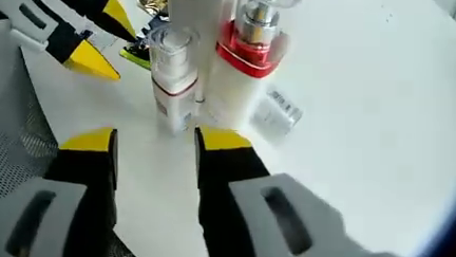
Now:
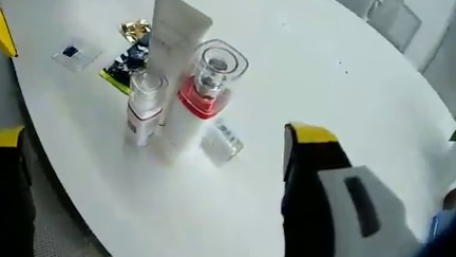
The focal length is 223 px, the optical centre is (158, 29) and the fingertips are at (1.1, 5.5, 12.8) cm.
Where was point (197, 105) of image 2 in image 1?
[246, 57]
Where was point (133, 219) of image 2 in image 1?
[176, 226]
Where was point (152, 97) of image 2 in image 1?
[181, 60]
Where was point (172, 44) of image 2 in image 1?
out of view
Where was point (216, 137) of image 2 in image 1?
[269, 110]
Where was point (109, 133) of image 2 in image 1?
[138, 124]
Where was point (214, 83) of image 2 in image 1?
[265, 17]
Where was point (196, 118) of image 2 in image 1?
[247, 79]
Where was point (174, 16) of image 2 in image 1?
out of view
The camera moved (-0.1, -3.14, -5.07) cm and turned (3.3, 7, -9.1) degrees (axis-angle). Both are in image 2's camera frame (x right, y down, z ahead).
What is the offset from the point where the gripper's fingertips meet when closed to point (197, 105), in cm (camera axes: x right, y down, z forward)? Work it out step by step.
In image 1: (246, 57)
Lens distortion: too large to triangulate
Depth by eye ≈ 16.7 cm
Right of the camera ≈ 3.1 cm
Down from the camera ≈ 6.0 cm
Offset = (right, down, depth) - fingertips = (3.1, 6.0, 16.7) - (1.1, 5.5, 12.8) = (2.0, 0.5, 3.9) cm
Between the fingers? no
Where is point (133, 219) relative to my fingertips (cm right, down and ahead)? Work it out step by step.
In image 1: (176, 226)
Lens distortion: too large to triangulate
Depth by eye ≈ 17.2 cm
Right of the camera ≈ -2.7 cm
Down from the camera ≈ 20.3 cm
Offset = (right, down, depth) - fingertips = (-2.7, 20.3, 17.2) - (1.1, 5.5, 12.8) = (-3.8, 14.8, 4.4) cm
Between the fingers? no
